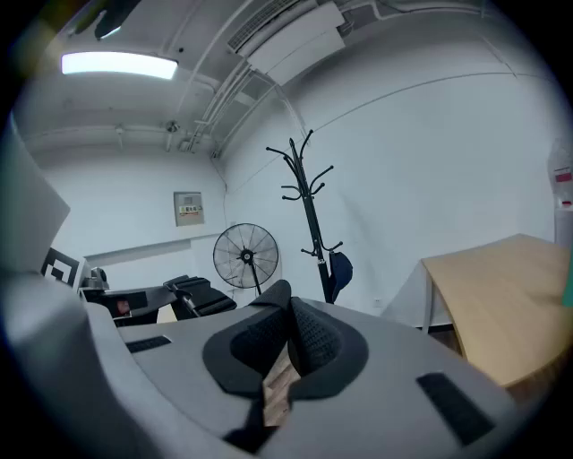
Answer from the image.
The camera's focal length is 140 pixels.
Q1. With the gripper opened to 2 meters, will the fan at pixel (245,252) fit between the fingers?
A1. Yes.

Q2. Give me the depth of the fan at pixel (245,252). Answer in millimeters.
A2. About 1655 millimeters.

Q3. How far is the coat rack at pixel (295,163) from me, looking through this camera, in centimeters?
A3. About 79 centimeters.

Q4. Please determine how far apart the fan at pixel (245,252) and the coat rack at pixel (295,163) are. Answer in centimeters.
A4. About 125 centimeters.

